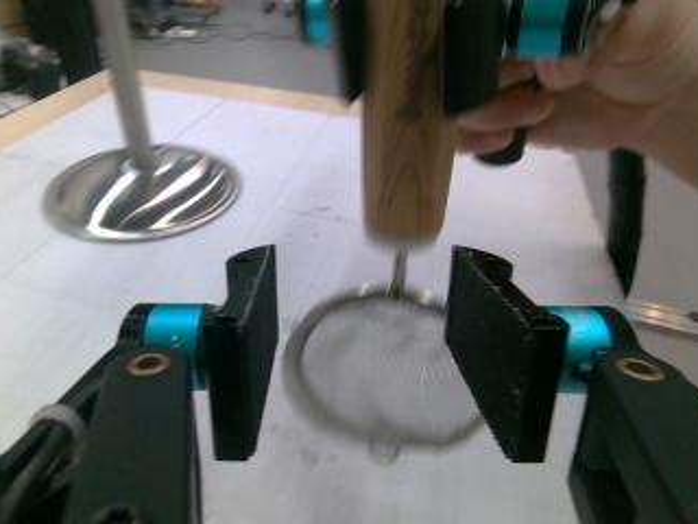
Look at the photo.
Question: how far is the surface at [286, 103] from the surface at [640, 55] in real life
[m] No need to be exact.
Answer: 0.41 m

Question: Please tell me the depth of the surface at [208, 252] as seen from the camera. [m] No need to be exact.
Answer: 0.31 m

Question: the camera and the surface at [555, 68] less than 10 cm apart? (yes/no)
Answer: No

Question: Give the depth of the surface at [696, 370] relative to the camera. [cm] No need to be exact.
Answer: 117 cm

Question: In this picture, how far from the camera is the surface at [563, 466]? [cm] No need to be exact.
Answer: 22 cm

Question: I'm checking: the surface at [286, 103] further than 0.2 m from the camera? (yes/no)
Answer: Yes

